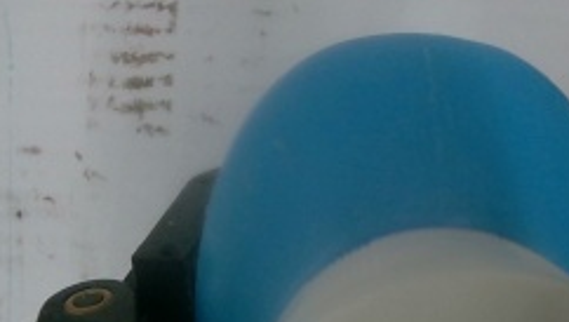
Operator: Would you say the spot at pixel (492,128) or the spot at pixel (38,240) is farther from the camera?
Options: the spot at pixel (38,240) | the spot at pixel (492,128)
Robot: the spot at pixel (38,240)
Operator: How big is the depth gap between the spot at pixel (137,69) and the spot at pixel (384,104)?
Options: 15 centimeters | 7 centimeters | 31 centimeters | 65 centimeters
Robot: 15 centimeters
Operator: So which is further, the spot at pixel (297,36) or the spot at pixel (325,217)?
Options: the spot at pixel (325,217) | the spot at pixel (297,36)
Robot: the spot at pixel (297,36)
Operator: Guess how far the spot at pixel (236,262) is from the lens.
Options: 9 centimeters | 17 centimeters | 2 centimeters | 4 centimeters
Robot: 9 centimeters
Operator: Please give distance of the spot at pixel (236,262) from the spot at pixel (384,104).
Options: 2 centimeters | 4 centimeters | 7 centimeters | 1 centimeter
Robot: 4 centimeters
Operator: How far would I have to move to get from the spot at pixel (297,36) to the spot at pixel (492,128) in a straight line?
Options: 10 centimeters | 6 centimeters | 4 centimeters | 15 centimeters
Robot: 15 centimeters
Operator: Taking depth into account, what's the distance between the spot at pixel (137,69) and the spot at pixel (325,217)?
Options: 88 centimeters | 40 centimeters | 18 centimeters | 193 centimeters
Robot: 18 centimeters
